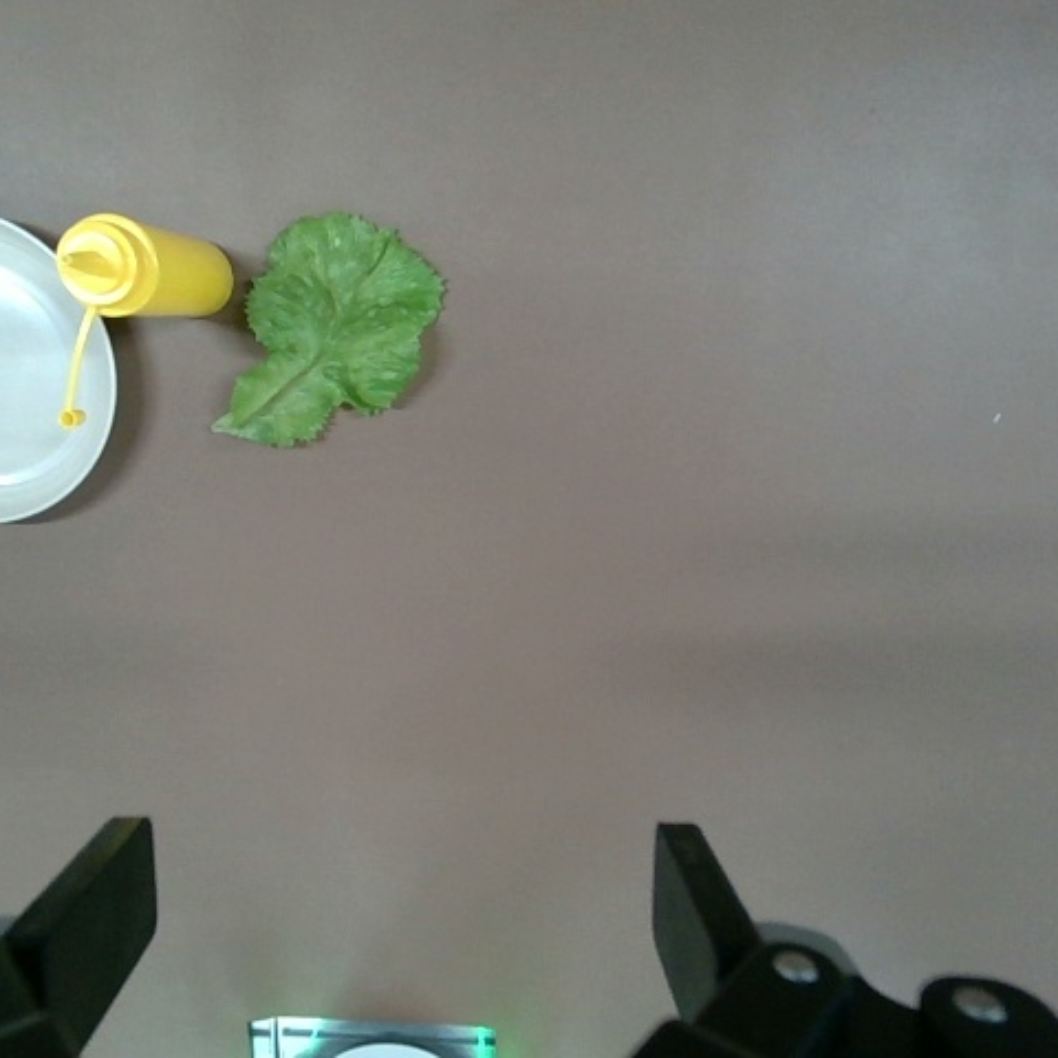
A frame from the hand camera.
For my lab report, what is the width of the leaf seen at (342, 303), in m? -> The leaf seen at (342, 303) measures 0.110 m across.
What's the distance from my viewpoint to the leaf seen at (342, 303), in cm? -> The z-distance from the camera to the leaf seen at (342, 303) is 52.6 cm.
